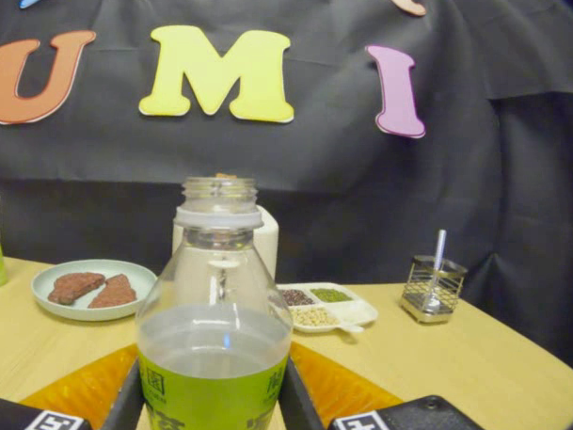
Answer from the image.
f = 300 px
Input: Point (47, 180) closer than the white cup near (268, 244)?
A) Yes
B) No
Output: B
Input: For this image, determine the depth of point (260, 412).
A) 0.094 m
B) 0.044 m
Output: A
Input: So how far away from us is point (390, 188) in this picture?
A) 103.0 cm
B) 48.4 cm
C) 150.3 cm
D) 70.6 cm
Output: D
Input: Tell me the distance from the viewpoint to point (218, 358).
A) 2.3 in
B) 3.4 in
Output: B
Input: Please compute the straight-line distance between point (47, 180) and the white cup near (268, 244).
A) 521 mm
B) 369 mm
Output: A
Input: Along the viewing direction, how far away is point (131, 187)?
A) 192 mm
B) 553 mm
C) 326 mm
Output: B
